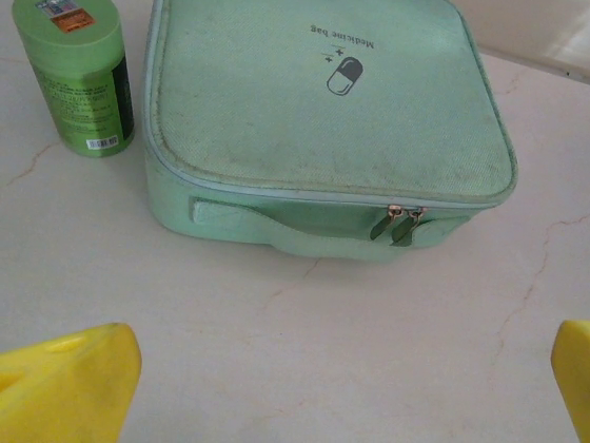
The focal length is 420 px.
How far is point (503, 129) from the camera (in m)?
0.314
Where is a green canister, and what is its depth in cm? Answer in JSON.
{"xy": [69, 25], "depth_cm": 21.6}
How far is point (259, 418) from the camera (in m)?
0.250
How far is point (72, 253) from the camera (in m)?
0.261
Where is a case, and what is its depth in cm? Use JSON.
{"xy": [321, 115], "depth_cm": 26.9}
